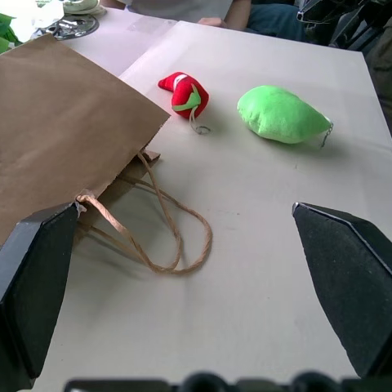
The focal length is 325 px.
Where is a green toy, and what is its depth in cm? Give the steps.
Pixel: (280, 113)
Endpoints: (241, 97), (326, 140)
Size in pixels = sqrt((326 - 241)^2 + (140 - 97)^2) = 95 px
True size ≈ 11.3 cm
Depth = focal length * true size / size in pixels = 325 * 11.3 / 95 = 38.7 cm
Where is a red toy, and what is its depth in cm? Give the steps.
Pixel: (185, 92)
Endpoints: (170, 103), (200, 84)
Size in pixels = sqrt((200 - 170)^2 + (103 - 84)^2) = 36 px
True size ≈ 4.2 cm
Depth = focal length * true size / size in pixels = 325 * 4.2 / 36 = 37.9 cm
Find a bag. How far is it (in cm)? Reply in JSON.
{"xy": [15, 155], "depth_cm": 24.5}
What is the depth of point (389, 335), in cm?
6.3
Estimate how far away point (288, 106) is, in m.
0.356
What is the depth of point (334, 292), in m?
0.081
